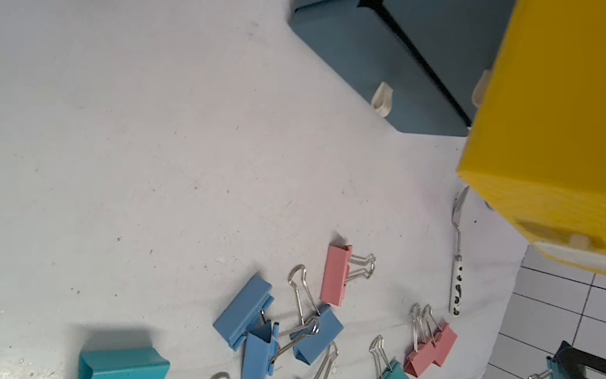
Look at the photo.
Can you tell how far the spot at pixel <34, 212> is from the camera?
Looks like 187 mm.

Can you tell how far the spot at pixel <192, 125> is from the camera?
Looks like 254 mm.

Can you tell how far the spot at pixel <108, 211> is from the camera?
Looks like 219 mm.

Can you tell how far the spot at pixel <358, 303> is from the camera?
Looks like 438 mm.

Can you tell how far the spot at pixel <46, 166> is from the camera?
Looks like 189 mm.

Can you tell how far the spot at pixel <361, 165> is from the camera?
Looks like 403 mm.

